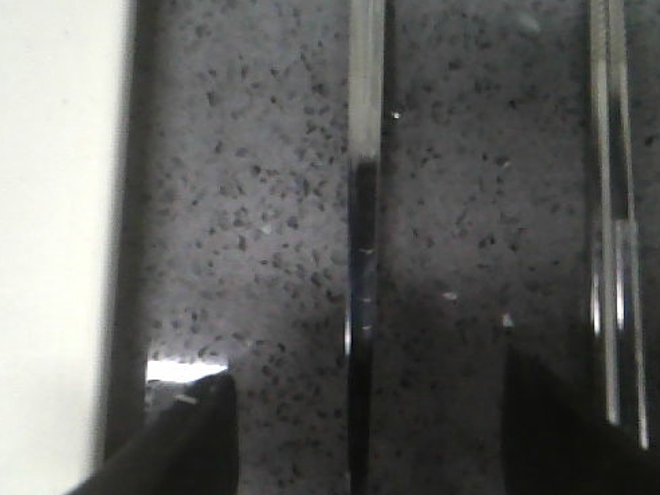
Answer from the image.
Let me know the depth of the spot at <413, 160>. 5.9 inches
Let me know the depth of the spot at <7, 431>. 5.9 inches
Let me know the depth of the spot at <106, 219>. 5.8 inches
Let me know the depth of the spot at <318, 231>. 5.9 inches
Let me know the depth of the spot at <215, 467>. 3.8 inches
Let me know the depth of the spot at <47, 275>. 6.0 inches
